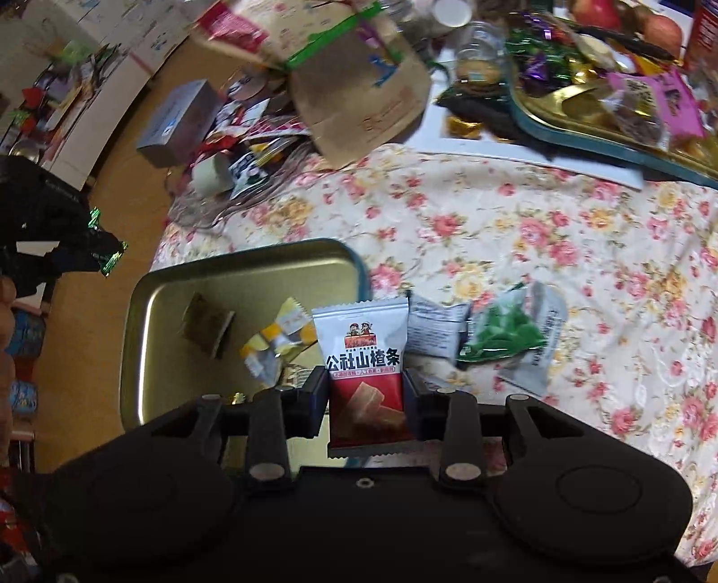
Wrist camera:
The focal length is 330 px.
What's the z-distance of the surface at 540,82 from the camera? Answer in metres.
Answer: About 0.214 m from the camera.
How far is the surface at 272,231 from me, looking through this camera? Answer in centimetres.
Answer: It's about 32.7 cm away.
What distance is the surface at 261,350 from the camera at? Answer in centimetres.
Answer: Its depth is about 27.9 cm.
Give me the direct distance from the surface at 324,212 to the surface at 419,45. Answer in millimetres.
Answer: roughly 226 mm
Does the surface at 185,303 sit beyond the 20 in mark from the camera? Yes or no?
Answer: no
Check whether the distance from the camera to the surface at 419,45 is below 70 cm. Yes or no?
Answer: yes
